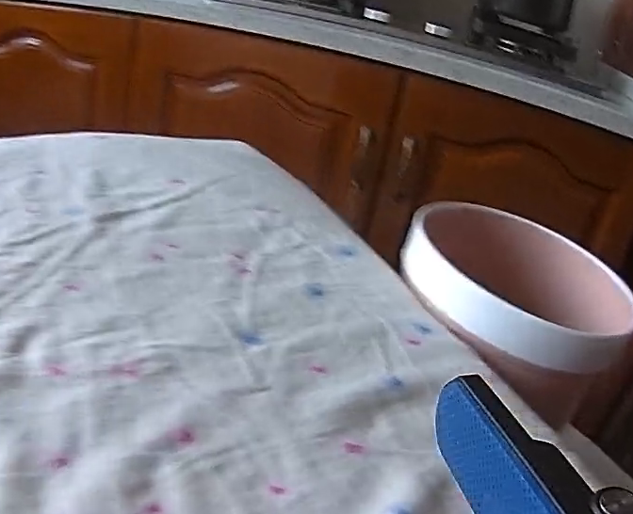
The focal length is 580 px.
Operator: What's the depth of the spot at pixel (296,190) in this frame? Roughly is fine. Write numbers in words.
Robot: fifty-one centimetres
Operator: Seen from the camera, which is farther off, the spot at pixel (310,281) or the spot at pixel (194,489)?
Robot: the spot at pixel (310,281)
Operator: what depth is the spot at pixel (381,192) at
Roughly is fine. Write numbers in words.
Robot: ninety-five centimetres
